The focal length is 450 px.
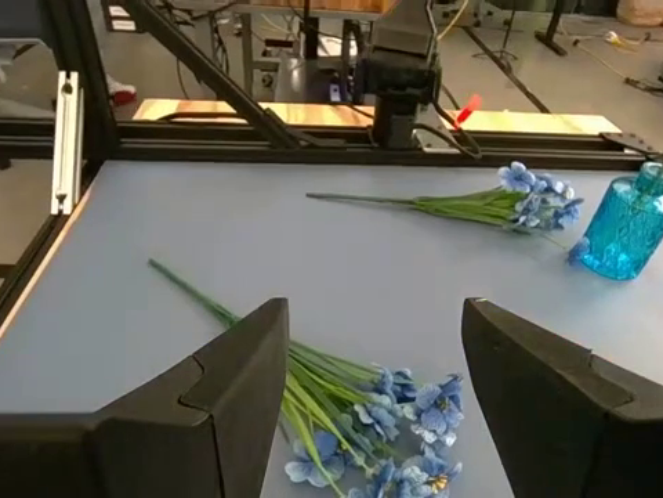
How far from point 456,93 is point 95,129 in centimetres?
285.7

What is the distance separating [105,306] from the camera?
0.38 m

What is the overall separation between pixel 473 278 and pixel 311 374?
19.2cm

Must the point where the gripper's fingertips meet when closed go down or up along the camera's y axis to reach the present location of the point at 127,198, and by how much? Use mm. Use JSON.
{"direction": "up", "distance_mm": 72}

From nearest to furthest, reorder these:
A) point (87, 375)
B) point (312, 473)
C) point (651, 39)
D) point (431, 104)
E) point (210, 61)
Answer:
point (312, 473), point (87, 375), point (210, 61), point (431, 104), point (651, 39)

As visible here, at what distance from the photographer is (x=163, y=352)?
345 millimetres

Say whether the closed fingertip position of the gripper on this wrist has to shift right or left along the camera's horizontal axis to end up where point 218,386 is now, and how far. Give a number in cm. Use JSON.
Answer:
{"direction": "left", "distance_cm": 3.0}

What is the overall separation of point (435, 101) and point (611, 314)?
31.0 centimetres

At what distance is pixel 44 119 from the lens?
573 mm

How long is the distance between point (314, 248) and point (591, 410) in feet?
1.27

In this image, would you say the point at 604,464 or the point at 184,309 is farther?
the point at 184,309

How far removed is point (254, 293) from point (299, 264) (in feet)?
0.18

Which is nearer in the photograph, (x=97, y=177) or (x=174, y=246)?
(x=174, y=246)

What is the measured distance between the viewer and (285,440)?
0.978 ft

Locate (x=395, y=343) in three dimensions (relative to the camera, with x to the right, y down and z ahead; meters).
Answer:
(0.052, 0.076, 0.362)

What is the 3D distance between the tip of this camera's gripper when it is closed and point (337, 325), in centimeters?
26.8

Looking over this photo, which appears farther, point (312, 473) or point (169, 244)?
point (169, 244)

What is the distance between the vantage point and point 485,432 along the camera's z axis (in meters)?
0.31

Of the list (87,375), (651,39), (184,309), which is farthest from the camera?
(651,39)

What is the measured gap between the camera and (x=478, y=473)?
0.29 m

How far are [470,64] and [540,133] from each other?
3203 mm

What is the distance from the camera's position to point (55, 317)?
1.198ft

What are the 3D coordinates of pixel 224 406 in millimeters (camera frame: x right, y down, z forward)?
(-14, 21, 62)

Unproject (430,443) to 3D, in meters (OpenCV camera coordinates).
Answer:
(0.064, 0.125, 0.289)

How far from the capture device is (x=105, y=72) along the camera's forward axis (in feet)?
1.66

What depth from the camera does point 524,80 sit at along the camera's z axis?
3.29m

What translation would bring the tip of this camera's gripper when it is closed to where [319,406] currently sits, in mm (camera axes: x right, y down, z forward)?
(-21, 86, 190)
